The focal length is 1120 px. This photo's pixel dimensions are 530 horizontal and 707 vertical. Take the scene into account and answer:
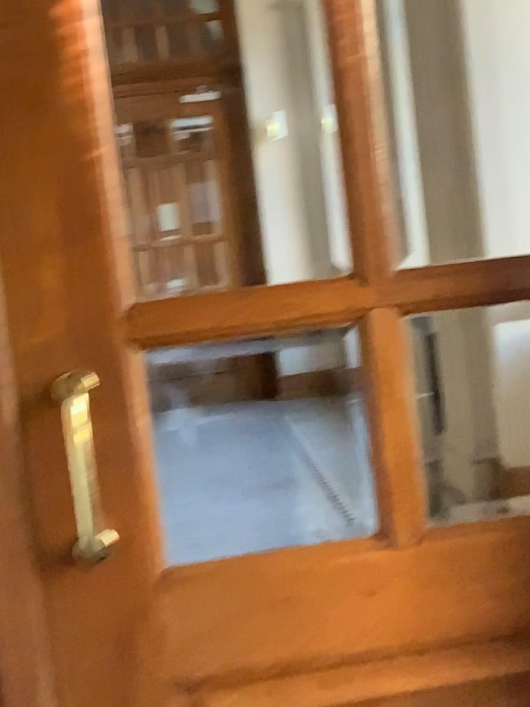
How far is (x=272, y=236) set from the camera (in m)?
2.29

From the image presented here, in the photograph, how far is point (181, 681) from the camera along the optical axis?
1598 mm

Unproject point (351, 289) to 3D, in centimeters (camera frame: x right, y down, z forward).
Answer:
(12, -9, 156)

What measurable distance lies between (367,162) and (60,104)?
1.39 ft

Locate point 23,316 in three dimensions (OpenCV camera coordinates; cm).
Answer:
(-32, -5, 151)

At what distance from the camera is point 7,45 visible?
147 cm

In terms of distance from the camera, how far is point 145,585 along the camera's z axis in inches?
61.9

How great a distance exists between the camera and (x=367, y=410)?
1.59 m

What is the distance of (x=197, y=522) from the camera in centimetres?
159

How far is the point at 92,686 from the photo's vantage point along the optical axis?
1.58 meters

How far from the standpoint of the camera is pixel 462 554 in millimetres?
1610

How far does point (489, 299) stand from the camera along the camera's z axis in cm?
160

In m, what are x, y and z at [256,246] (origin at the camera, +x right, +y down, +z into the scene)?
(-0.01, -0.15, 1.59)
